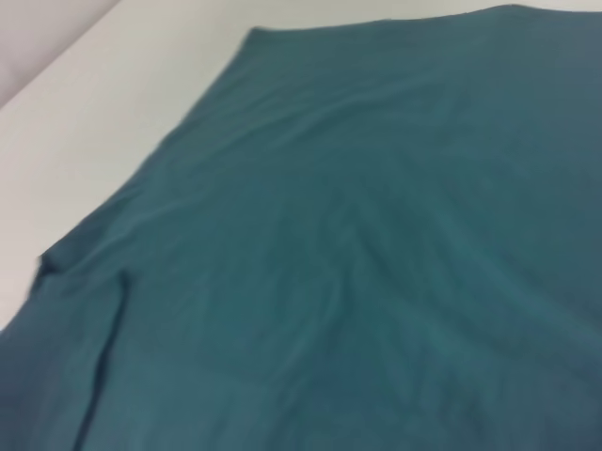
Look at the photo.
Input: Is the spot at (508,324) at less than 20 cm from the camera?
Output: No
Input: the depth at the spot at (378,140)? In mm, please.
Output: Maybe 494 mm.
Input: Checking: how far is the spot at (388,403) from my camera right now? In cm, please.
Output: Maybe 31.8 cm.
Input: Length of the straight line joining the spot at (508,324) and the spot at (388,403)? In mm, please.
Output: Estimated: 83 mm.
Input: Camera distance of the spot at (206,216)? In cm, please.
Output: 49.8 cm.
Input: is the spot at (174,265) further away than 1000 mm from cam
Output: No
